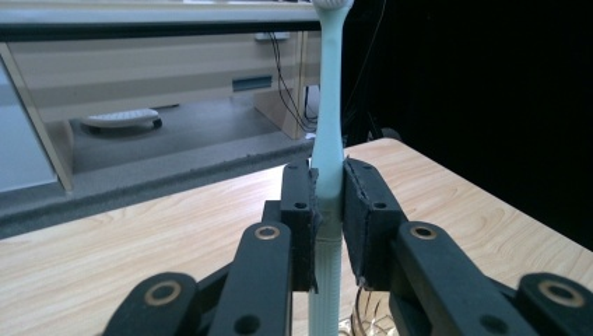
- depth reading for the toothbrush handle at (326, 161): 0.10 m.
- pixel (188, 115) camera depth: 2.02 m.
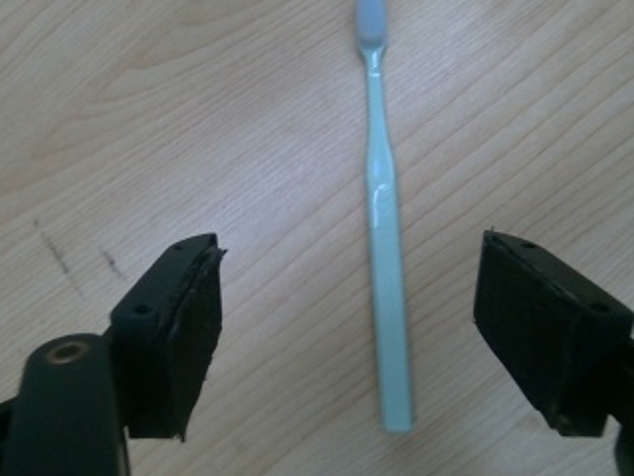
- depth reading for the toothbrush at (385, 238): 0.18 m.
- pixel (524, 346) camera depth: 0.08 m.
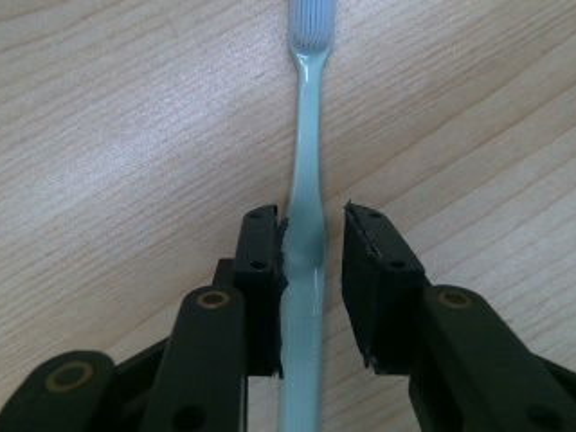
- depth reading for the toothbrush at (305, 180): 0.11 m.
- pixel (510, 357) camera depth: 0.06 m.
